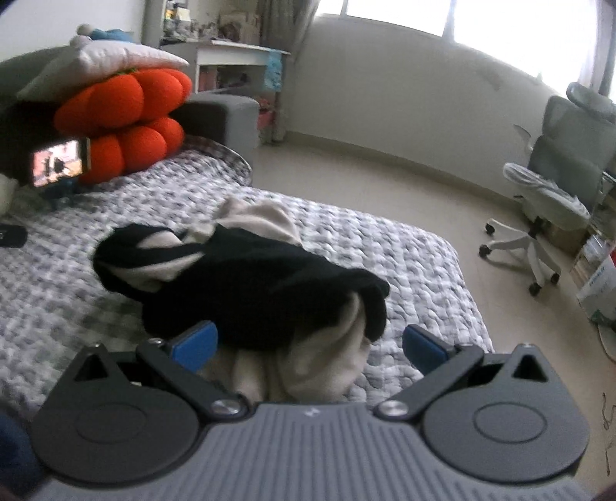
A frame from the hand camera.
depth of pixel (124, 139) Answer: 50.4 centimetres.
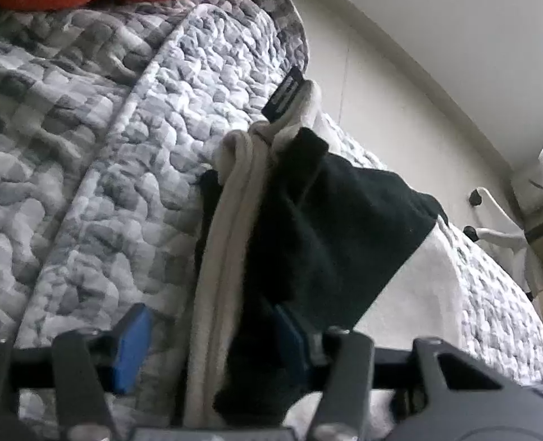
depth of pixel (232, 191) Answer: 19.5 centimetres.
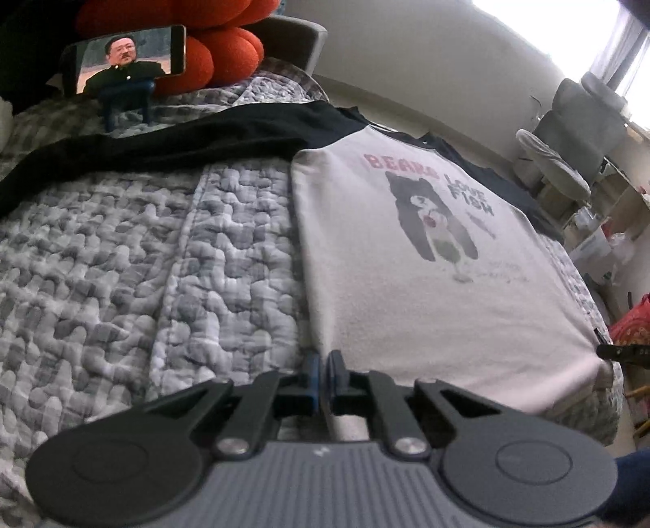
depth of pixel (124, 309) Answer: 16.3 centimetres.
